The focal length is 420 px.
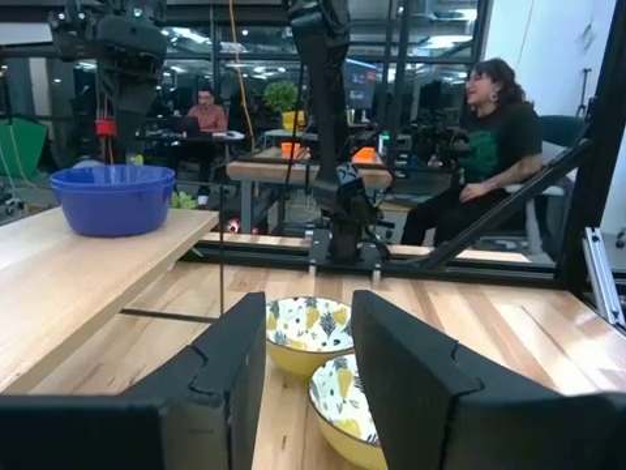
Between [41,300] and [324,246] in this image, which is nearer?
[41,300]

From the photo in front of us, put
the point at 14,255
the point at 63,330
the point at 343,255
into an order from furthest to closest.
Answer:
the point at 343,255 > the point at 14,255 > the point at 63,330

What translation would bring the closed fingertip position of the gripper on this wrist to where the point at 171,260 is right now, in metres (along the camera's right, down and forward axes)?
(-0.125, 0.002, 0.252)

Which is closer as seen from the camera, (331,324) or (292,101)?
(331,324)

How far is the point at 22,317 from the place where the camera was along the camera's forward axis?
231 mm

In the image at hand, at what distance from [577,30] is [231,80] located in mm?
2954

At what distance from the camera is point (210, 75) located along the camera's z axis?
12.645 feet

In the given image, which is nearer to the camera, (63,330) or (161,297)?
(63,330)

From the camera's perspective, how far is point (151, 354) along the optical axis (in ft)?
1.521

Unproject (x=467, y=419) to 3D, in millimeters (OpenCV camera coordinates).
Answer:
(21, 25, 58)

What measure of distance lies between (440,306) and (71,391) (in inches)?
19.53

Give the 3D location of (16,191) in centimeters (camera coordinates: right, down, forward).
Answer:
(-254.0, -37.6, 337.5)

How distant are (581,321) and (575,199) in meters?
0.197

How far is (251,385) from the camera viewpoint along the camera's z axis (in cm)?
7.6

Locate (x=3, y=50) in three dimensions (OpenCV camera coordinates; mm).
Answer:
(-2891, -1729, 3668)

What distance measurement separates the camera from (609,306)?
0.639 m

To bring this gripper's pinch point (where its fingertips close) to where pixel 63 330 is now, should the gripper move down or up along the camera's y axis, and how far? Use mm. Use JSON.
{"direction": "down", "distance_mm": 33}

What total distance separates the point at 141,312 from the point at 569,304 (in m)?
0.638

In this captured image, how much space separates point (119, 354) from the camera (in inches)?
18.05

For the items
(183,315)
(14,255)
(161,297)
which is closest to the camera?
(14,255)

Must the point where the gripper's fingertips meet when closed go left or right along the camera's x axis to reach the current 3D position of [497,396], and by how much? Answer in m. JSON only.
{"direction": "right", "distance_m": 0.025}

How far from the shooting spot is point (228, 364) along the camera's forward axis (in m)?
0.066

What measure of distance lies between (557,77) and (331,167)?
388.8 cm

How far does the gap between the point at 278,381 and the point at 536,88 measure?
13.486ft

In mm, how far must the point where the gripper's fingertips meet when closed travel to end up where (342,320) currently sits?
388

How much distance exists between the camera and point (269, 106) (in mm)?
3051

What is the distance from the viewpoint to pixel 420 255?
81.6 centimetres
